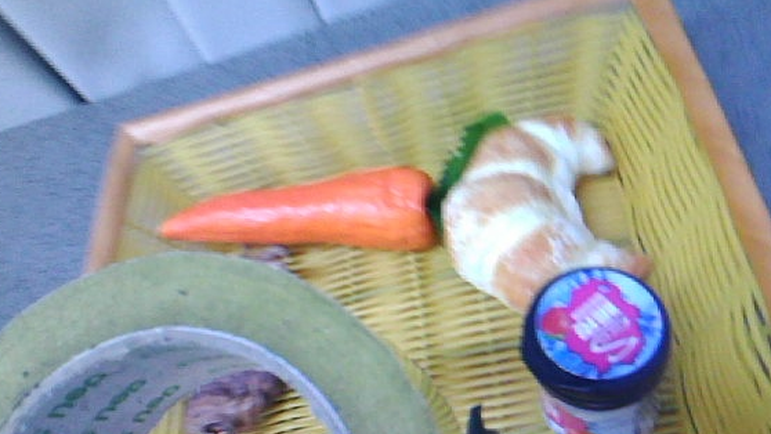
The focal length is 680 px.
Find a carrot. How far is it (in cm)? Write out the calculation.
Position in the image: (304, 212)
Endpoints: (188, 208), (429, 208)
Apparent size = 429 - 188 = 241 px
Actual size ~ 12.2 cm
Distance = focal length * actual size / apparent size = 680 * 12.2 / 241 = 34.4 cm
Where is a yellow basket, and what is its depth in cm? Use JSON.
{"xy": [372, 69], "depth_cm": 32.8}
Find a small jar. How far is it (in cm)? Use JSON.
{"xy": [596, 348], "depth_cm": 21.8}
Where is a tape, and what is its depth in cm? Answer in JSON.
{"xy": [221, 318], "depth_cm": 10.5}
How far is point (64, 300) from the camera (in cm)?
10.8
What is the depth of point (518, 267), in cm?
27.3
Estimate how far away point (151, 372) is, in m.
0.121
